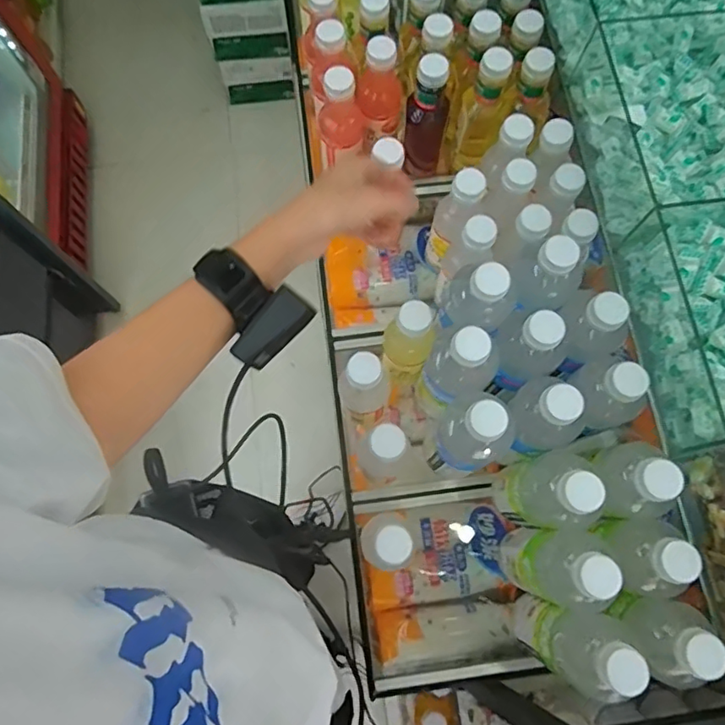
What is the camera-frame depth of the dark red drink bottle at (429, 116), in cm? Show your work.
Edges: (432, 53), (422, 178)
Physical size parallel to the image plane ≈ 18.4 cm
Apparent size = √((432 - 422)² + (178 - 53)²) = 125 px
Focal length ≈ 560 px
Distance from the camera = focal length × physical size / apparent size = 560 × 18.4 / 125 = 82.4 cm
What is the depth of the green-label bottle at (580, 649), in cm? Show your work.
Edges: (518, 598), (643, 692)
Physical size parallel to the image plane ≈ 16.6 cm
Apparent size = √((643 - 518)² + (692 - 598)²) = 156 px
Distance from the camera = focal length × physical size / apparent size = 560 × 16.6 / 156 = 59.6 cm
